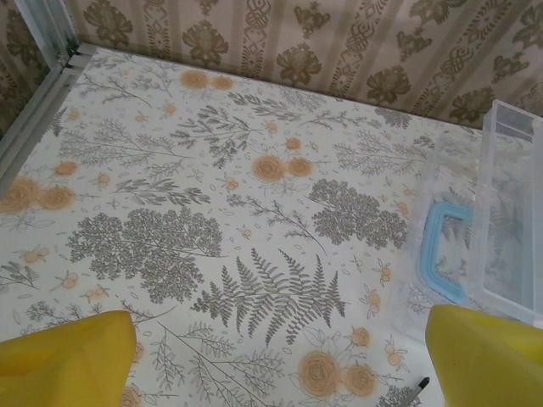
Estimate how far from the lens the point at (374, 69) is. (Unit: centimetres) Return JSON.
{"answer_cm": 48.6}
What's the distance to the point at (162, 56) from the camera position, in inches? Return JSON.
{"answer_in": 20.2}
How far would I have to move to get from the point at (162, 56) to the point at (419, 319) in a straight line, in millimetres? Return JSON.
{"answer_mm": 512}
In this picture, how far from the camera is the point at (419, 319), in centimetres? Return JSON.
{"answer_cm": 35.5}
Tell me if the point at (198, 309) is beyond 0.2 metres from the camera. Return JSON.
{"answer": true}
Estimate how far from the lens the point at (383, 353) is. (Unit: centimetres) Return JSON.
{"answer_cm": 33.3}
